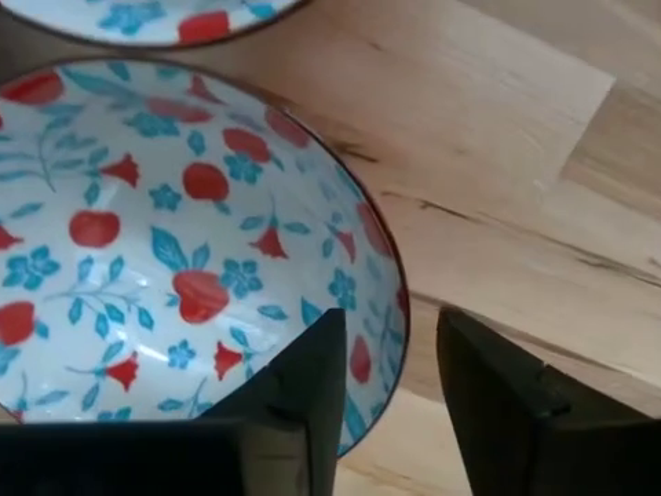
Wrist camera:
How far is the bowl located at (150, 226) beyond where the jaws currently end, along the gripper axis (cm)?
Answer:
3 cm from the fingertips.
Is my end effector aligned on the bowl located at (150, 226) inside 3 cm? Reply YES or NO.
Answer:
NO
